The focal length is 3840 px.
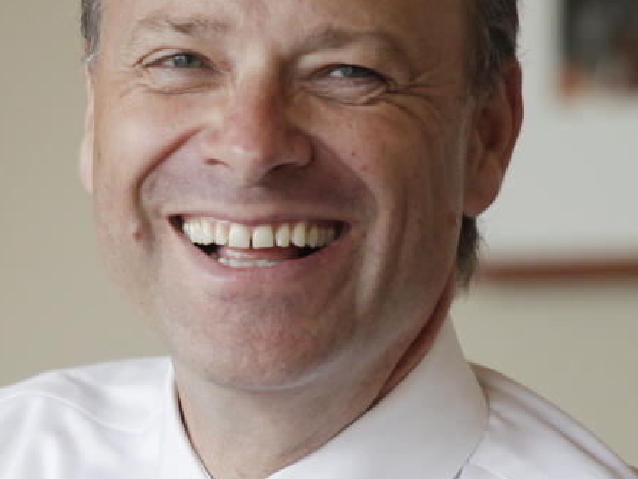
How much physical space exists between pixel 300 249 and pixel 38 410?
67 centimetres

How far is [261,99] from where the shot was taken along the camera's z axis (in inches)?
107

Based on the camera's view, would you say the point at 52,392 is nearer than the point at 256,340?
No

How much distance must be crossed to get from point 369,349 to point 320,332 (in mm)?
68

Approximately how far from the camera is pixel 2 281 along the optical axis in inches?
215

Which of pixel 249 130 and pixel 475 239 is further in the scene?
pixel 475 239

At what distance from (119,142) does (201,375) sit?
0.63ft

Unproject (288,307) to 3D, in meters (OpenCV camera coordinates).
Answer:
(-0.02, 0.05, 2.77)

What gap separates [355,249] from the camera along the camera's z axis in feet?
9.19

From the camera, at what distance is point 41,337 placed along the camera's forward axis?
5414mm

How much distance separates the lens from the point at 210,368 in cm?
280

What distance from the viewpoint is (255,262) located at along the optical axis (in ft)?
9.22

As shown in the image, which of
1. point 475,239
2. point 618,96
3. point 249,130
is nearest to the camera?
point 249,130

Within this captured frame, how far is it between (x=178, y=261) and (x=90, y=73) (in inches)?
12.9

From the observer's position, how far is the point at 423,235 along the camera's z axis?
9.33 ft

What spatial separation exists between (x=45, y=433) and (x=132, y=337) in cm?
199

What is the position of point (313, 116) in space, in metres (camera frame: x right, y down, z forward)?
(0.00, -0.09, 2.77)

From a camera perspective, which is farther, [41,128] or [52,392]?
[41,128]

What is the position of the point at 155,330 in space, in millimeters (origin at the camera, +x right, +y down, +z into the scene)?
(-125, 69, 2927)

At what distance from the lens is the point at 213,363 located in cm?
279

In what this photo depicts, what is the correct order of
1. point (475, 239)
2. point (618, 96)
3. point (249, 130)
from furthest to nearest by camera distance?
point (618, 96) → point (475, 239) → point (249, 130)

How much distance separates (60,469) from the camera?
3.28 metres

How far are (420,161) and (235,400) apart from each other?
0.23 m
